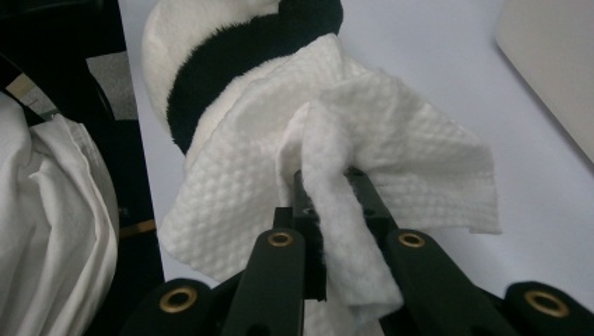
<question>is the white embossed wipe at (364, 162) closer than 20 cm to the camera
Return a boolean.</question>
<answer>true</answer>
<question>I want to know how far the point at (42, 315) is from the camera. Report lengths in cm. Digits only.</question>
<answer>25.2</answer>
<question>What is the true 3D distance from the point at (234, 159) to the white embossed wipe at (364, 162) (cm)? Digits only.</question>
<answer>4.6</answer>
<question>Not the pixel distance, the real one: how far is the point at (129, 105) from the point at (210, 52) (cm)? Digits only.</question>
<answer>145.8</answer>
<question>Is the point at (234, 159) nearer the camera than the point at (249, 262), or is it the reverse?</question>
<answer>point at (249, 262)</answer>
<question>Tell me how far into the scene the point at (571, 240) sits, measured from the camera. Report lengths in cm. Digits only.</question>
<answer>19.4</answer>
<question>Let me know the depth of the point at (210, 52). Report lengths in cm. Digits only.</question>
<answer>15.2</answer>
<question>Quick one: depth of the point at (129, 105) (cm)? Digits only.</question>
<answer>139.4</answer>
